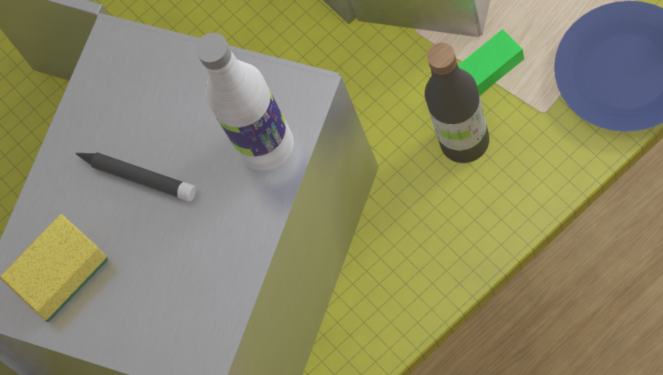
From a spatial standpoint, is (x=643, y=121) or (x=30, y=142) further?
(x=30, y=142)

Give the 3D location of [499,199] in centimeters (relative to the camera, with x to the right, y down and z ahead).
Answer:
(19.7, 1.4, 195.5)

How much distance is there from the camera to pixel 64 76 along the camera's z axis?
2.111 m

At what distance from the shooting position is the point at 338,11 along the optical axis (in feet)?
6.766

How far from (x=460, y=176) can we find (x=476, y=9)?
19.9cm

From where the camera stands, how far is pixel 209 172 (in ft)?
5.754

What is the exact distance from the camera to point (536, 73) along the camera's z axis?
2004 millimetres

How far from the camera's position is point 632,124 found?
76.31 inches

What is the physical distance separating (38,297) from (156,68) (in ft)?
0.949

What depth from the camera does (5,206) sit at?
207.2 cm

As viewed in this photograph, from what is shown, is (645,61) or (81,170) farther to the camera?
(645,61)

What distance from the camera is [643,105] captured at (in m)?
1.959

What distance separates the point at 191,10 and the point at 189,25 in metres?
0.021

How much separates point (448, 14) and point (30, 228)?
0.572m

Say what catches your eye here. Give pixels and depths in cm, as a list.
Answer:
- sponge (54,268): 170.3 cm
- plate (614,66): 198.5 cm

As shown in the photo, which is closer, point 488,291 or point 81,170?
point 81,170

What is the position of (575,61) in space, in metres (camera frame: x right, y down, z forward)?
(0.291, -0.151, 1.989)

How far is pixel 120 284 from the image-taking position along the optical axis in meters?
1.725
